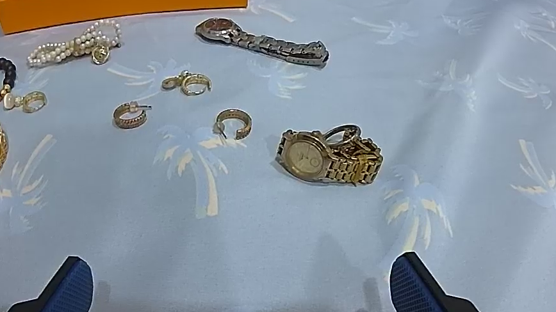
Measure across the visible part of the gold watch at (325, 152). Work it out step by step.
Real span ≈ 4.6 cm
Edges: (278, 150), (381, 156)
Span in pixels = √((381 − 278)² + (156 − 150)²) = 103 px
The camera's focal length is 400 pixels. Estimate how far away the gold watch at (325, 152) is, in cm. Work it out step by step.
Distance = focal length × real span / span in pixels = 400 × 4.6 / 103 = 17.9 cm
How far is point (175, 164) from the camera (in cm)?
18.1
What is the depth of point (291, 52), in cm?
23.7
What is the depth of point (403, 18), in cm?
28.5
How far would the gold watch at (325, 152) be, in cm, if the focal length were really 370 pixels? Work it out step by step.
Distance = focal length × real span / span in pixels = 370 × 4.6 / 103 = 16.5 cm
